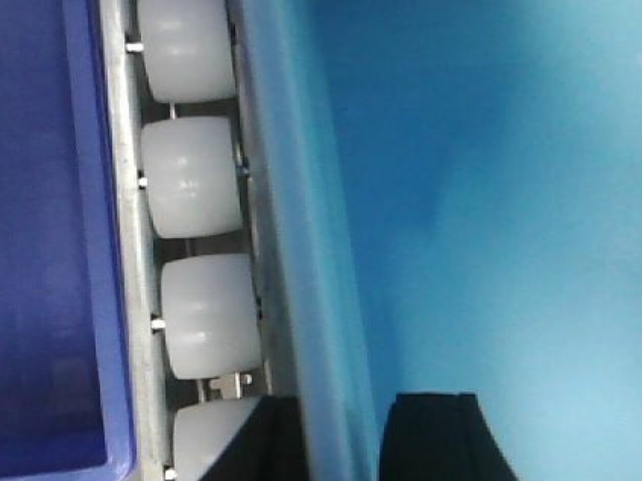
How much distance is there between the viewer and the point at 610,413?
190 millimetres

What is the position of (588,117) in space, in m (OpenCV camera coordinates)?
(0.070, -0.032, 0.193)

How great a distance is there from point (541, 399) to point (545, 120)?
0.072m

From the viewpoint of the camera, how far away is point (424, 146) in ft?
0.643

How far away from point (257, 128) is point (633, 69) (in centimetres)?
10.2

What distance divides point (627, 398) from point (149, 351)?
0.127m

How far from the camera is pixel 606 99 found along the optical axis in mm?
192

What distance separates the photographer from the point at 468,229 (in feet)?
0.638

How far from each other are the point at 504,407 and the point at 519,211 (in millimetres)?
51

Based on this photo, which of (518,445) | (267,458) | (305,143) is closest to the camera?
(267,458)

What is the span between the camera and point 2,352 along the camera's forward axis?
60.5cm

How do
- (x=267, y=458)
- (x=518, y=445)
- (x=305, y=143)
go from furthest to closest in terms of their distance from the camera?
(x=518, y=445)
(x=305, y=143)
(x=267, y=458)

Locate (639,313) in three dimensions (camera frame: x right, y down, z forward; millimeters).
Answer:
(82, 19, 192)

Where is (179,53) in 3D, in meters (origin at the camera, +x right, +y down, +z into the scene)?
(-0.040, -0.053, 0.214)

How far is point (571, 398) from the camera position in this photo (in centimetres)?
19.1

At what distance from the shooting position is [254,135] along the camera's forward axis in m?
0.215

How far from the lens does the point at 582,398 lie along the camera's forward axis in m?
0.191

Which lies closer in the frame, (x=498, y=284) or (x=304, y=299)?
(x=304, y=299)

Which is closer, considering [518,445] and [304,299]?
[304,299]

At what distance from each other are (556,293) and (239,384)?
9.2 centimetres

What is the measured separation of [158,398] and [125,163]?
6.5 centimetres

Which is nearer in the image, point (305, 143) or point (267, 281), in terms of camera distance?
point (305, 143)

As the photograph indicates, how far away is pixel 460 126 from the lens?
195 millimetres
